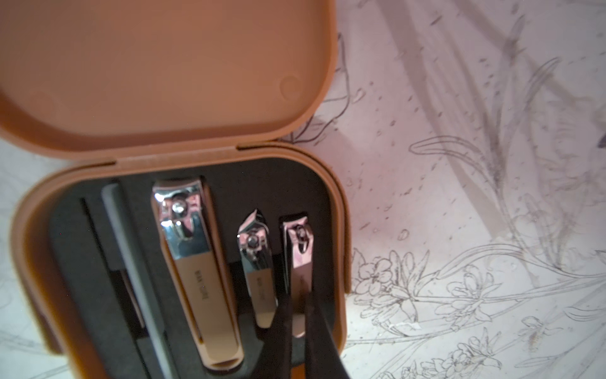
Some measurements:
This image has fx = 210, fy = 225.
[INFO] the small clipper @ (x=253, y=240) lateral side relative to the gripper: left
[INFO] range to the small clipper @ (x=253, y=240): 0.085 meters
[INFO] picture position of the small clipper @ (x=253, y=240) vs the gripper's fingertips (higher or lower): higher
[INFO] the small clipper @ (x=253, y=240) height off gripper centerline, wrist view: 0.032 meters up
